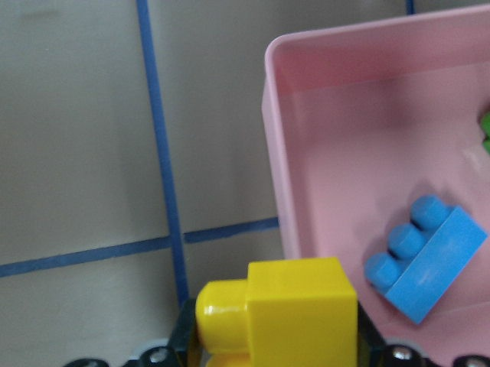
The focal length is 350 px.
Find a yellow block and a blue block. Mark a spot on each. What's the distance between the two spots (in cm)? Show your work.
Yellow block: at (288, 316), depth ≈ 13.3 cm
Blue block: at (432, 248), depth ≈ 29.5 cm
Offset across the image ≈ 13.9 cm
Depth offset = 29.5 - 13.3 = 16.2 cm
Total distance = √(offset across the image² + depth offset²) = √(13.9² + 16.2²) = 21.3 cm
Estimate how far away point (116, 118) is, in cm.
31.4
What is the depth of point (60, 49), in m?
0.312
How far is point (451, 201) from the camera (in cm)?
33.1
